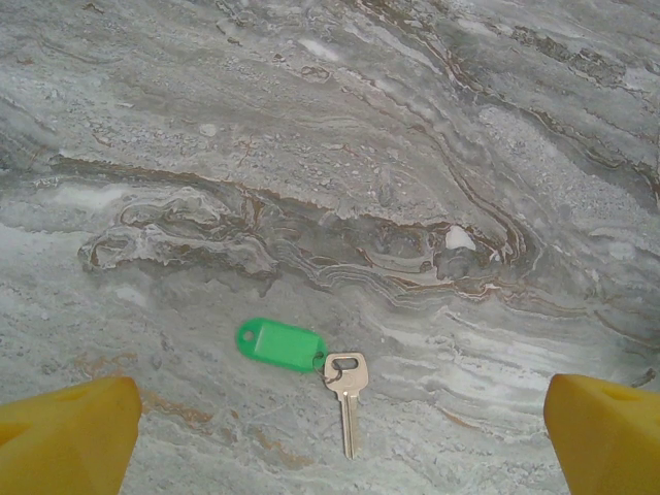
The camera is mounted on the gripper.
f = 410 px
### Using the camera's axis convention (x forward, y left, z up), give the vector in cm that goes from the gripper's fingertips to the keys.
12.2, -0.6, -4.4

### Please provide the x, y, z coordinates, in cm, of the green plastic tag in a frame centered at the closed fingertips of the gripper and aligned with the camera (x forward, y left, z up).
12.4, 3.0, -1.6

